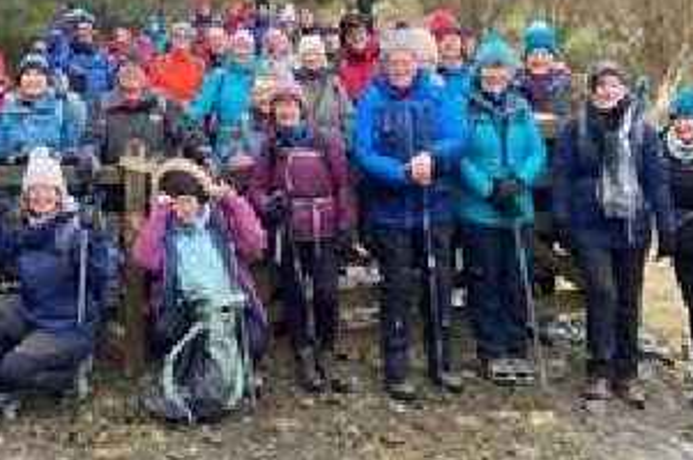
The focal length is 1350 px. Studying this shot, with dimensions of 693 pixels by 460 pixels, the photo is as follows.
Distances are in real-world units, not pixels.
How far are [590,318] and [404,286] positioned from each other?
46.0 inches

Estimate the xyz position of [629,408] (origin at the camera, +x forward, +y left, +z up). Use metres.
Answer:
(7.87, -1.57, -0.99)

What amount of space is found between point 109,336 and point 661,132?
340 centimetres

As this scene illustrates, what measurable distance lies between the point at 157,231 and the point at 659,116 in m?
8.46

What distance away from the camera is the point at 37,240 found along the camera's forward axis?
687 cm

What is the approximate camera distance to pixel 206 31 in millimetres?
14442

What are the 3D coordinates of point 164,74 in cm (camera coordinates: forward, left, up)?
(1242, 169, 145)

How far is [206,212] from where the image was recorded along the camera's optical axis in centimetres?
706

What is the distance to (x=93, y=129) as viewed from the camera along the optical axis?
32.8ft

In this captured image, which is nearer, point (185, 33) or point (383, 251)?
point (383, 251)

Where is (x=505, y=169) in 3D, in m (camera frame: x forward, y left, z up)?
(7.62, -0.88, 0.34)

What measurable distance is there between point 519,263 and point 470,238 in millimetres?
320

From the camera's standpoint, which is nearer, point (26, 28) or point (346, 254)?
point (346, 254)

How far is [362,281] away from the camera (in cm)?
886

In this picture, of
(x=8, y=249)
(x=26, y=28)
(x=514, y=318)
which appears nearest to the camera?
(x=8, y=249)

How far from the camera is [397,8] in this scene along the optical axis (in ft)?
100

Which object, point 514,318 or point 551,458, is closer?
point 551,458

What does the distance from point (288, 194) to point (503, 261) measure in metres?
1.44

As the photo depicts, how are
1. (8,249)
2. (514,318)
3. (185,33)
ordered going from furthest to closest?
1. (185,33)
2. (514,318)
3. (8,249)

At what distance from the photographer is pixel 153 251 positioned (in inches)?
277

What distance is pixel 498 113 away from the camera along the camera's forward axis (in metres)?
7.62

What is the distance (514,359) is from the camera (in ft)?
26.7

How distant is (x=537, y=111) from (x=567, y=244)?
1011mm
